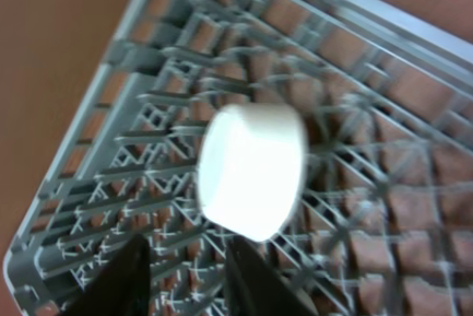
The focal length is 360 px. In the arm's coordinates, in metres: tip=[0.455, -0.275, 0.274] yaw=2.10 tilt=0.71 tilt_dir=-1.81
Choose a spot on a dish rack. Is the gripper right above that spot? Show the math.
Dish rack: at (405, 241)
Spot straight below the gripper: (343, 173)
Offset right in the picture ≈ 0.048 m
Offset up in the picture ≈ -0.054 m
Picture right, in the arm's axes = (cos(yaw), sin(yaw)) = (cos(2.10), sin(2.10)) = (-0.505, 0.863)
Picture up, in the arm's axes = (-sin(yaw), cos(yaw)) = (-0.863, -0.505)
Move = offset right * picture right + offset up * picture up = 0.048 * (-0.505, 0.863) + (-0.054) * (-0.863, -0.505) = (0.022, 0.069) m
New position = tip + move = (0.455, -0.275) + (0.022, 0.069) = (0.477, -0.206) m
Distance to move = sqrt(0.022^2 + 0.069^2) = 0.072 m
Lined up (within 0.02 m)? 0.072 >= 0.02, so no
